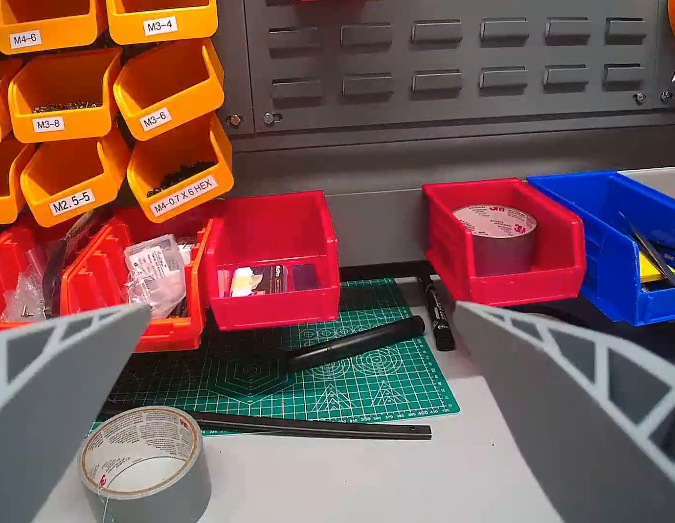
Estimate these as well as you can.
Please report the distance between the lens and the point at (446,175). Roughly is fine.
52 cm
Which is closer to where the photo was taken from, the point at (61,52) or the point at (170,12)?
The point at (170,12)
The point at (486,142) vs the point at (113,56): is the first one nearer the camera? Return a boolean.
False
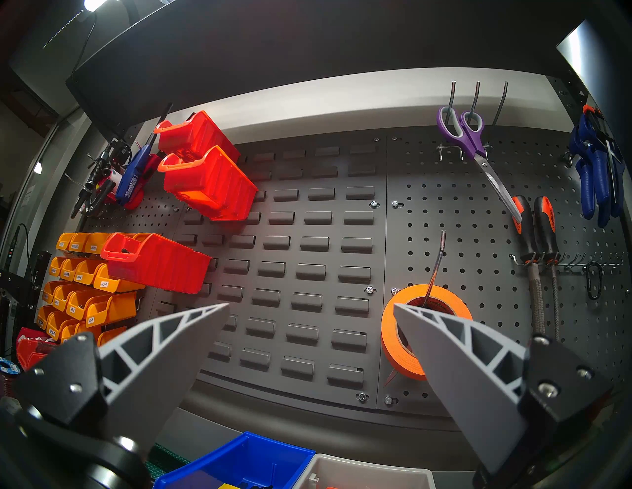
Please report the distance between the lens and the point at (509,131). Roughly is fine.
40 cm
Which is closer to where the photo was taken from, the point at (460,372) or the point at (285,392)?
The point at (460,372)
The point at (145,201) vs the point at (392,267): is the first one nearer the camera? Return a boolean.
False
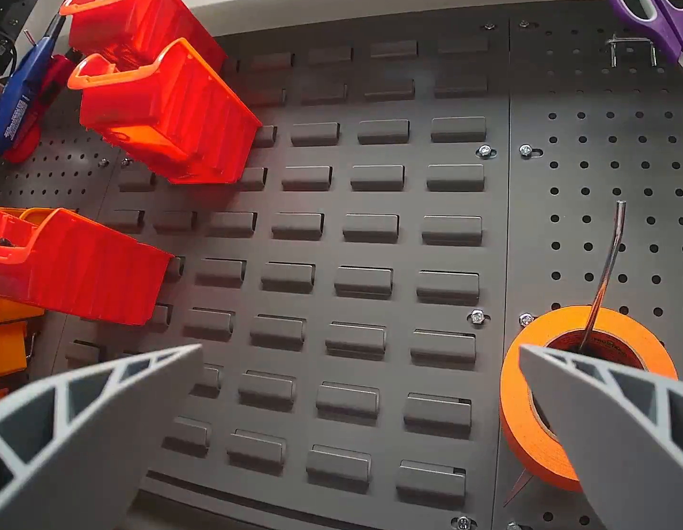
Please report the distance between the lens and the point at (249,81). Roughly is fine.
52 cm
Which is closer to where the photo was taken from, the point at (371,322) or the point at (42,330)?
The point at (371,322)
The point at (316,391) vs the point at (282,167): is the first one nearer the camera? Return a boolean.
True
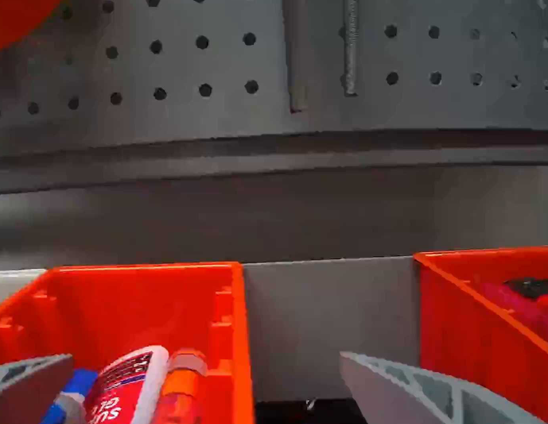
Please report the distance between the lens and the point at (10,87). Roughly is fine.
20 cm
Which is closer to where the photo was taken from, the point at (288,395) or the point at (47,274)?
The point at (47,274)
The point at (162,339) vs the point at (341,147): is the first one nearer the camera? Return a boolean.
True
